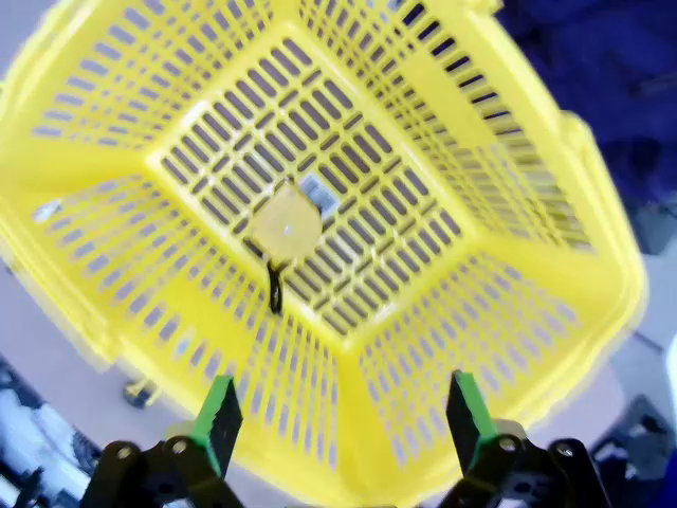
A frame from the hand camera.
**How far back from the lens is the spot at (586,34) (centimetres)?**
Roughly 22.3 centimetres.

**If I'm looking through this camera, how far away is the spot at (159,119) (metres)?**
Maybe 0.276 metres.

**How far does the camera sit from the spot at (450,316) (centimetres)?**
Its depth is about 31.6 centimetres.

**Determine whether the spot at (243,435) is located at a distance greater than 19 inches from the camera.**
No.

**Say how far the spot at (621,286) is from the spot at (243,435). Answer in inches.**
Roughly 9.7 inches in a straight line.

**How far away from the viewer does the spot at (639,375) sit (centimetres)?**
Its depth is about 161.0 centimetres.

